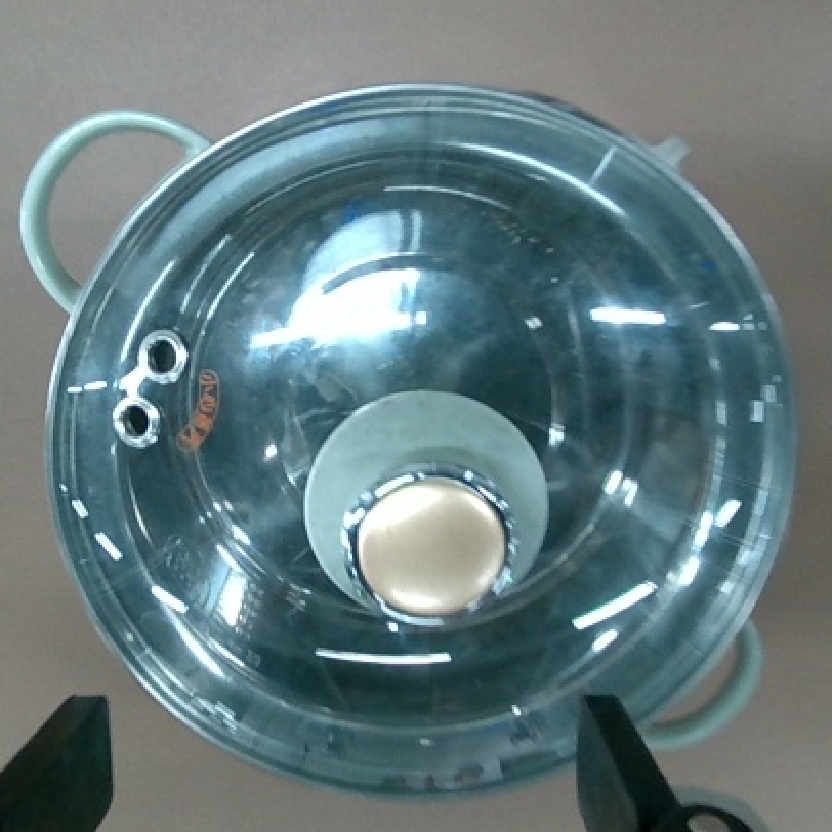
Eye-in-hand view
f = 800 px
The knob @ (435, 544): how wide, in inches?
around 1.6 inches

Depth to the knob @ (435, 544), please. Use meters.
around 0.199 meters

